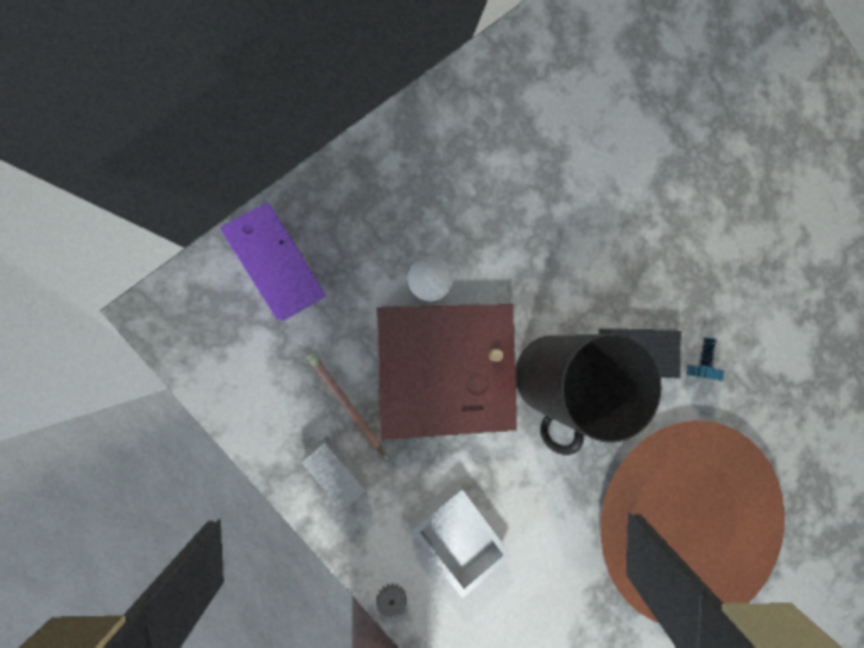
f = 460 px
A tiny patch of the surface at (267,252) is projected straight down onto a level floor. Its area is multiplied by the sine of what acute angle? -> 90°
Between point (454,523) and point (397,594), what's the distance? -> 9.4 cm
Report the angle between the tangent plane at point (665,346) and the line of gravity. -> 90°
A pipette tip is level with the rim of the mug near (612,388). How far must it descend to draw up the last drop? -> 12.2 cm
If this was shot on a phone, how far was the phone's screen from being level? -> 9°
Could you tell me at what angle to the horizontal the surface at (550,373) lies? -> 89°
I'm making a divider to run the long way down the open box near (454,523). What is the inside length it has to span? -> 7.9 cm
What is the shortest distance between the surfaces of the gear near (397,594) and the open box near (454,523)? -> 4.8 cm
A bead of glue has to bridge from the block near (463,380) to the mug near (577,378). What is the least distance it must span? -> 0.8 cm
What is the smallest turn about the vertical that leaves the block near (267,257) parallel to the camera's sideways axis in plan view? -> 59°
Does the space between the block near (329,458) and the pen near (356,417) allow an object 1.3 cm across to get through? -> Yes
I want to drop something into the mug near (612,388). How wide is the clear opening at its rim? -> 9.3 cm
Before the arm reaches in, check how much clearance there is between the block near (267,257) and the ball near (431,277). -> 8.6 cm
